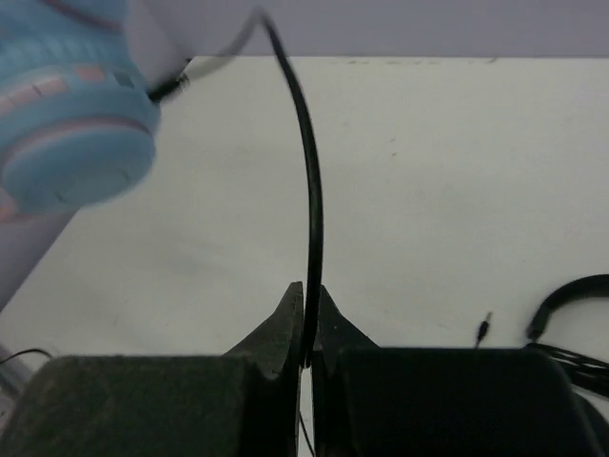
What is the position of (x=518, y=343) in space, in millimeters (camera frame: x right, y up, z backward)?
(207, -111, -368)

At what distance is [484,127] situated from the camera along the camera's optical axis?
50.6 centimetres

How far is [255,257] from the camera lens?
524 millimetres

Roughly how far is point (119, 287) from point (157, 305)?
0.297ft

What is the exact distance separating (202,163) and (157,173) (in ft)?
0.318

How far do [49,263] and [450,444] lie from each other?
31.39 inches

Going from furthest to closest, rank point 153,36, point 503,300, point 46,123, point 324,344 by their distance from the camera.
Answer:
point 153,36
point 503,300
point 46,123
point 324,344

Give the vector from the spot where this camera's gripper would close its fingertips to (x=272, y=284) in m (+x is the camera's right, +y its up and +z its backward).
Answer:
(-0.046, -0.047, -0.345)

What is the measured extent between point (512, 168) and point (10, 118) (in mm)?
489

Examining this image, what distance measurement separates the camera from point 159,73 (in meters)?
0.855

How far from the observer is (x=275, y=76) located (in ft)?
2.365

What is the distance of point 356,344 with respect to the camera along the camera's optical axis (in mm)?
86

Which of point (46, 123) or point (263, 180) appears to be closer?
point (46, 123)

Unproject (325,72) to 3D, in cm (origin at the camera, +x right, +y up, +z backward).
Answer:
(3.0, 28.7, -67.7)

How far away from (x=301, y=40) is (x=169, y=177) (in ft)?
1.165

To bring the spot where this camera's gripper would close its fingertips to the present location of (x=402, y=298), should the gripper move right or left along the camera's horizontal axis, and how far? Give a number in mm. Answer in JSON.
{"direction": "right", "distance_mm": 109}

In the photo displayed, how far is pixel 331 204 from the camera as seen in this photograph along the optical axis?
0.527m

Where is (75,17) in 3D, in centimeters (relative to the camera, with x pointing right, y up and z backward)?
(-10.7, 9.8, -17.0)

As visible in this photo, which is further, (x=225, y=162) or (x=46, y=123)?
(x=225, y=162)

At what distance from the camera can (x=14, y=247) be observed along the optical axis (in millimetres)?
681

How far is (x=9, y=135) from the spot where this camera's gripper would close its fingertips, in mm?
135

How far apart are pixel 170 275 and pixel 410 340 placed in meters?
0.357

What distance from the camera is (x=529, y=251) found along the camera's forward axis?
407 millimetres

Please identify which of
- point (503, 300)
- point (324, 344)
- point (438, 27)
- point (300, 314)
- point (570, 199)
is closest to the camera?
point (324, 344)

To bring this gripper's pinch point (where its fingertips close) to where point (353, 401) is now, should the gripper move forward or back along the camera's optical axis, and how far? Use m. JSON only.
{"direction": "back", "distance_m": 0.115}

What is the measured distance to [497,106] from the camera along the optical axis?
0.516 metres

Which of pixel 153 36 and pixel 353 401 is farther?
pixel 153 36
